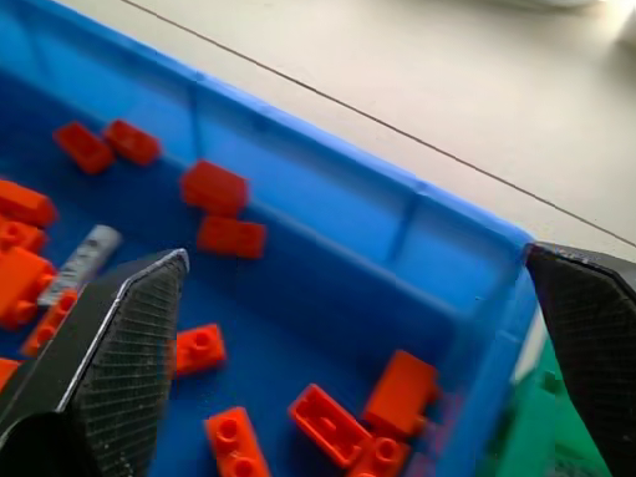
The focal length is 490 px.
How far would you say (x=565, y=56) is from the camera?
1.240 feet

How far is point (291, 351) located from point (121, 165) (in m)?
0.15

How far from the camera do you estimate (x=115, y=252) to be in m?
0.24

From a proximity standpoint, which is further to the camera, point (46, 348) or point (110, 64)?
point (110, 64)

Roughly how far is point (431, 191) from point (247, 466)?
0.13 meters

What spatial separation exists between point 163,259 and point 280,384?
133 mm

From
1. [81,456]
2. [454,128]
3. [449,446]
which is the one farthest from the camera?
[454,128]

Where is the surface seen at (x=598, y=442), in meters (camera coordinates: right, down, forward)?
(0.043, 0.031, 0.075)

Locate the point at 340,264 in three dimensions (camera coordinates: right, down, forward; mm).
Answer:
(11, 13, 247)

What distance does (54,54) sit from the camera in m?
0.27

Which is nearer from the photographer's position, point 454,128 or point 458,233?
point 458,233

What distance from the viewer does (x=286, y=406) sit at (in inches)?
7.98

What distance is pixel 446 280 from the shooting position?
9.04 inches

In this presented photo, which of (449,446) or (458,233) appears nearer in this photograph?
(449,446)

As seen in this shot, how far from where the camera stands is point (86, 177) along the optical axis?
26.8 centimetres

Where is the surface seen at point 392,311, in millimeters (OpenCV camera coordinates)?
(35, 35, 235)

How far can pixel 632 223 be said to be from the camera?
289 mm

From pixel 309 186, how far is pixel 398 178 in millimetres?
47

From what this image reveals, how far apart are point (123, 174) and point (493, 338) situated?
0.682 ft

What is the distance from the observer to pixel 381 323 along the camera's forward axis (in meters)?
0.23

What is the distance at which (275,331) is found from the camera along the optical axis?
0.22m

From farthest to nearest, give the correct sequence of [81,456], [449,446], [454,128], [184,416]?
[454,128] → [184,416] → [449,446] → [81,456]

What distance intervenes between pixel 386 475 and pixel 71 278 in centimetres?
15.9
